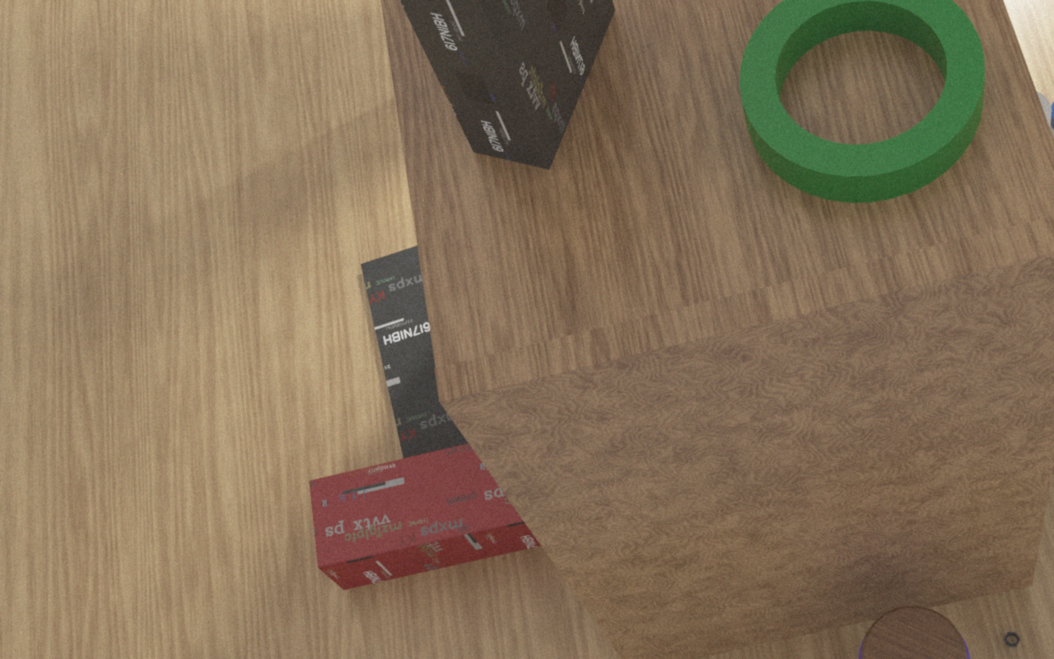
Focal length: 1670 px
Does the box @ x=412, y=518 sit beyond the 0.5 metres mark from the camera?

Yes.

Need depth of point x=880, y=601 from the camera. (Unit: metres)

1.16 metres.

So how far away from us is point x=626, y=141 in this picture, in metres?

0.79 metres.

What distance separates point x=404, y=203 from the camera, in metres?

1.44 metres.

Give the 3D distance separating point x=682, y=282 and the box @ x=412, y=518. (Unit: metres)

0.54 metres.

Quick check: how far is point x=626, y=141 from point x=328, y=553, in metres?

0.56 metres.

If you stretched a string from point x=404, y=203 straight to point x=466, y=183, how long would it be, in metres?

0.64 metres.

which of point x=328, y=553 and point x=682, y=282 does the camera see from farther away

Point x=328, y=553.

